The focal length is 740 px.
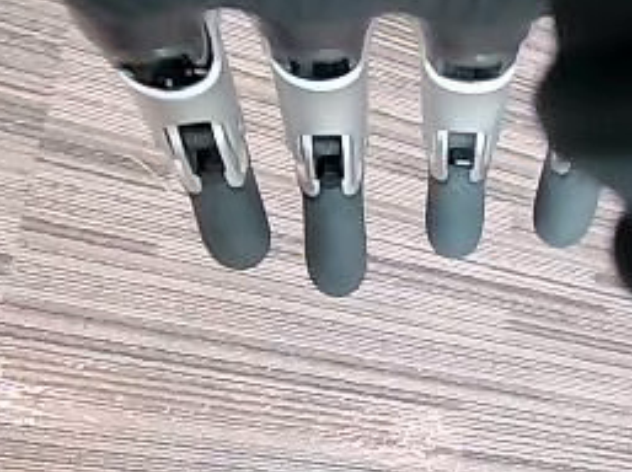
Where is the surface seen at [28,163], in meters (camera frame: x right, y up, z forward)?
(-0.210, 0.049, 0.600)

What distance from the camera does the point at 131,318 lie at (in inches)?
22.81

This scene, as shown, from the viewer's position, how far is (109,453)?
543 mm

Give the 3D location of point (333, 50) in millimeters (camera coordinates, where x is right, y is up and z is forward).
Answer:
(4, 31, 135)

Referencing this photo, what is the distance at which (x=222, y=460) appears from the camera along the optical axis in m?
0.56

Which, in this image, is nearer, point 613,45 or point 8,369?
point 613,45

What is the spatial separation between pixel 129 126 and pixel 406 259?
24.8cm

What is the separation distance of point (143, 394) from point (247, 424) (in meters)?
0.08

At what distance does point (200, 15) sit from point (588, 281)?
2.184 feet

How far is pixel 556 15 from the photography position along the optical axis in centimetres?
6.3

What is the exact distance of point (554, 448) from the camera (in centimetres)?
63.7

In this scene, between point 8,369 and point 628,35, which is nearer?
point 628,35

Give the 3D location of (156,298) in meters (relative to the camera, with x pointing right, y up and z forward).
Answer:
(-0.121, -0.050, 0.588)

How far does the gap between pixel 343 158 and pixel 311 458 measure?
0.46 meters

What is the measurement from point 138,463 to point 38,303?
137 mm

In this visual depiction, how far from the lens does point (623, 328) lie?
0.70 m

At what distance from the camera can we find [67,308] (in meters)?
0.57

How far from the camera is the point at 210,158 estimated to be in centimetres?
15.4

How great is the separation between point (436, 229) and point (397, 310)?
45.8cm

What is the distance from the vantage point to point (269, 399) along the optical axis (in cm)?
58.5
